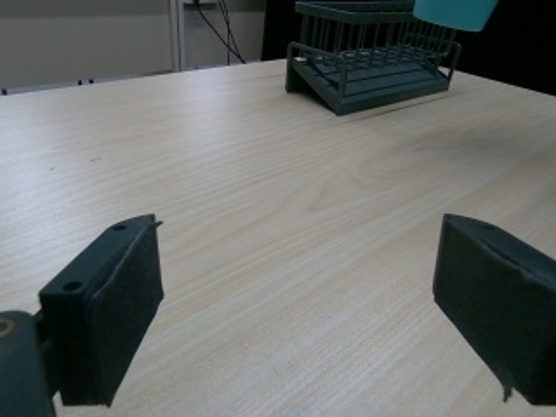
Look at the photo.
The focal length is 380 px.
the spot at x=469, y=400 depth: 16.0 cm
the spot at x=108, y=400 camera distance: 6.9 cm
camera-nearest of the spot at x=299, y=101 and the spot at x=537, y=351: the spot at x=537, y=351
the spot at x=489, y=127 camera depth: 43.9 cm
